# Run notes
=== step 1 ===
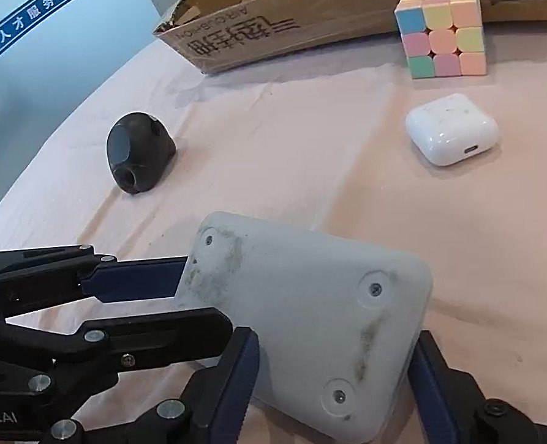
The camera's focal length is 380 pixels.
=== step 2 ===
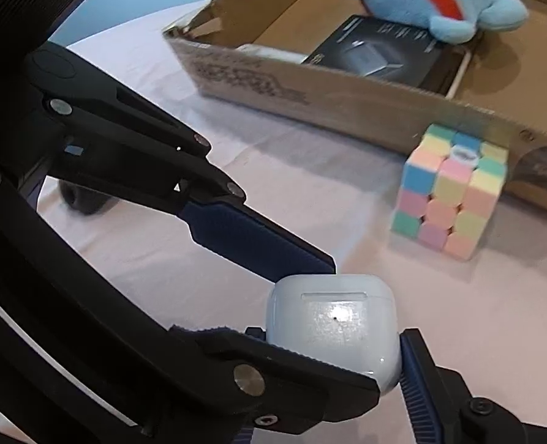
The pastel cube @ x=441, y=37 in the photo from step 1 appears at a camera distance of 21.3 centimeters.
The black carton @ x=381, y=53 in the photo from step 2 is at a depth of 27.1 centimeters.
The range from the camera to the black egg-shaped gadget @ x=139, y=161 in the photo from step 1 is 29.0 centimeters.
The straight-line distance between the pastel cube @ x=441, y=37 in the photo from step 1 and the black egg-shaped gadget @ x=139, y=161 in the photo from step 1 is 24.4 centimeters.
